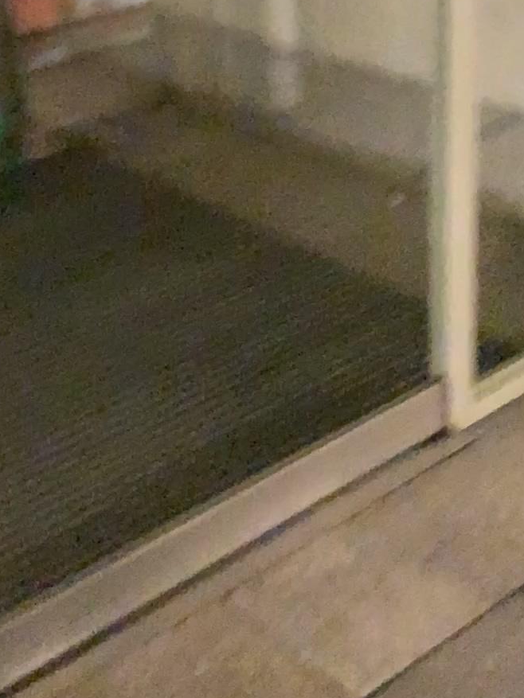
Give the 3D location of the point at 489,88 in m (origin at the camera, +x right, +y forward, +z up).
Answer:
(0.55, 3.04, 0.63)

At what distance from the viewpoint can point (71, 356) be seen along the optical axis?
274 centimetres

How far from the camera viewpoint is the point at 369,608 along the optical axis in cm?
202

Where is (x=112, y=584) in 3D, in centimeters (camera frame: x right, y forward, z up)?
(-22, 196, -35)

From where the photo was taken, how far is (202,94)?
403cm

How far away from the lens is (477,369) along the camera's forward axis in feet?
8.51

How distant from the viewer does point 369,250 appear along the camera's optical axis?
3100 mm

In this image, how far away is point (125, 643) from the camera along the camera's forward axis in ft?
6.54

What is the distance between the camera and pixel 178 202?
3435 millimetres

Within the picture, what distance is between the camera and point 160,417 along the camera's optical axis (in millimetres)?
2526

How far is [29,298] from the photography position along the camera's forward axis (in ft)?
9.81

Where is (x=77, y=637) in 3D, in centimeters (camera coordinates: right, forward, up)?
(-28, 197, -43)
